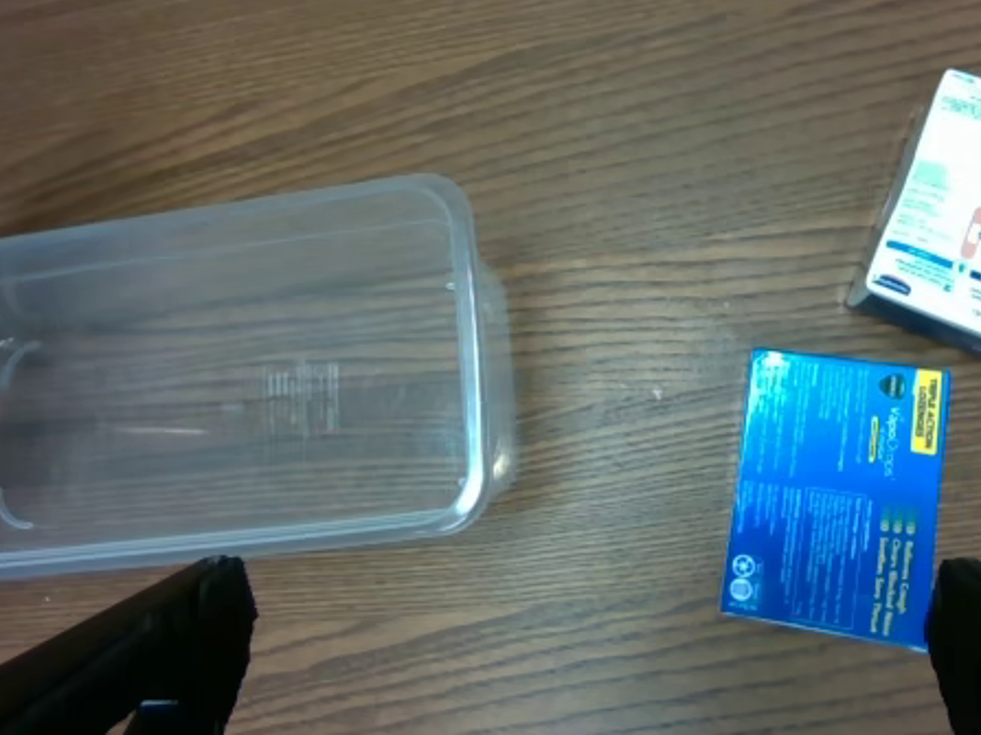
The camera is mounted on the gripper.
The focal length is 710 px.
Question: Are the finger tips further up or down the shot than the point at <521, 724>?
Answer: up

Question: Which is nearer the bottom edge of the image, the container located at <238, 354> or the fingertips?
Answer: the fingertips

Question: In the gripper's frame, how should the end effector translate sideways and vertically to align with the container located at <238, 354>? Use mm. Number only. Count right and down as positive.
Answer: [-182, 93]

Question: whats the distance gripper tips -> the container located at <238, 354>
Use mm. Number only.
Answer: 334

